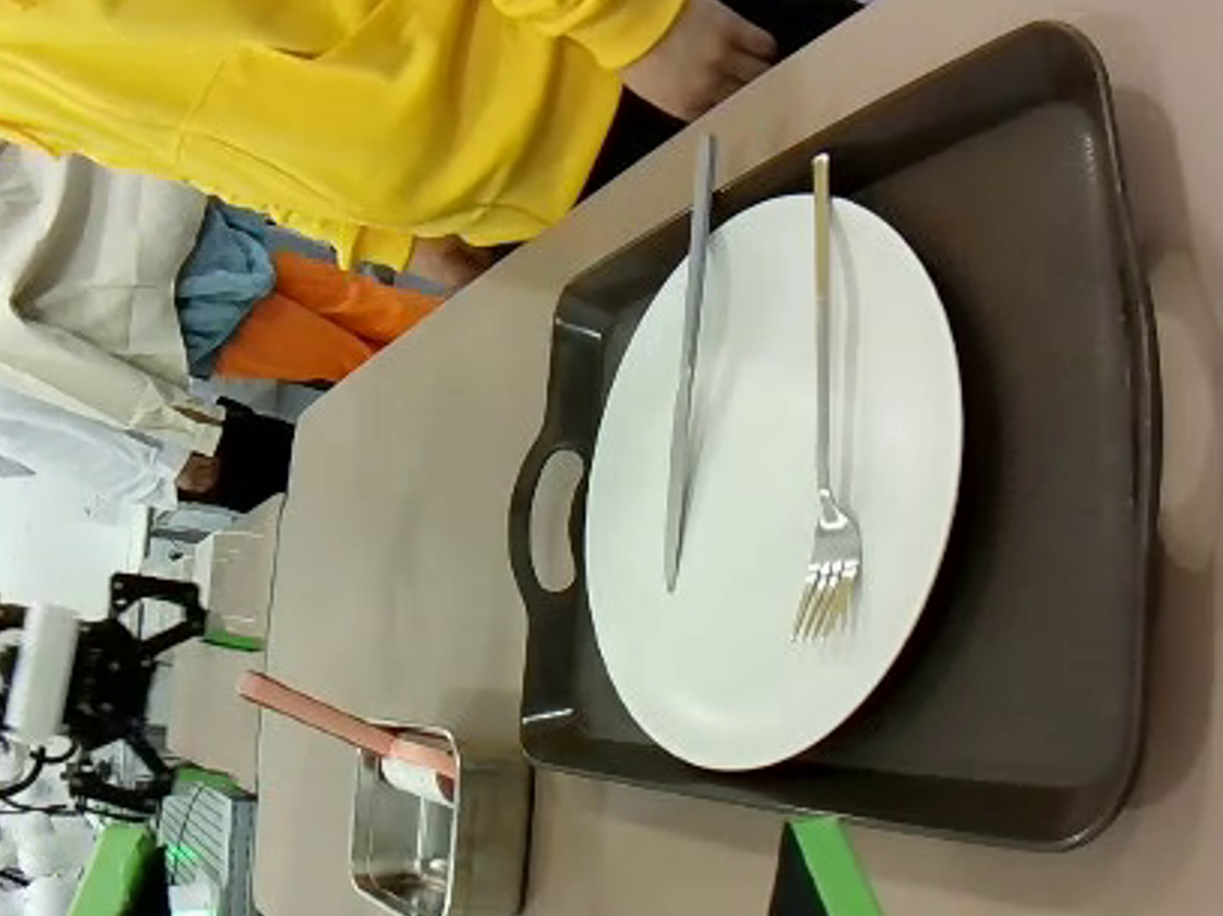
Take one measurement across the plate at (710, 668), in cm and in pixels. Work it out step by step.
Actual span ≈ 22.6 cm
Edge pixels: (726, 767), (810, 263)
Span in the image = sqrt((810 - 726)^2 + (767 - 263)^2) = 511 px
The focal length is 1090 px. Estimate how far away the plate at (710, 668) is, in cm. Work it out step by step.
Depth = focal length * actual span / span in the image = 1090 * 22.6 / 511 = 48.2 cm
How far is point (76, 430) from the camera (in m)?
1.924
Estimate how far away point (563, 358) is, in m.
0.647
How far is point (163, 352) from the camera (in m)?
1.985
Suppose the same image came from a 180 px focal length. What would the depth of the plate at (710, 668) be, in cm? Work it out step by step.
Depth = focal length * actual span / span in the image = 180 * 22.6 / 511 = 8.0 cm
